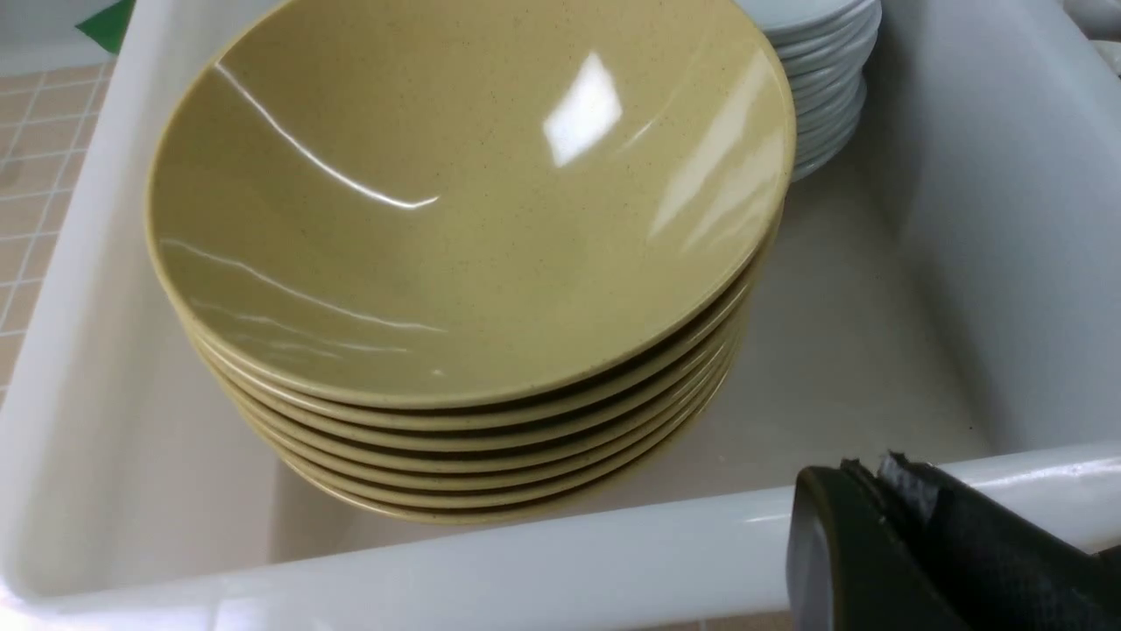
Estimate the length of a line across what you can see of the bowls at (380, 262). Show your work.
Physical size ≈ 19.6 cm
Opposite edges: (154, 262), (759, 262)
Apparent size = 759 − 154 = 605 px
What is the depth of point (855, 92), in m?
0.40
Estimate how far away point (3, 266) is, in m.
0.51
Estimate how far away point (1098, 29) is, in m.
0.41
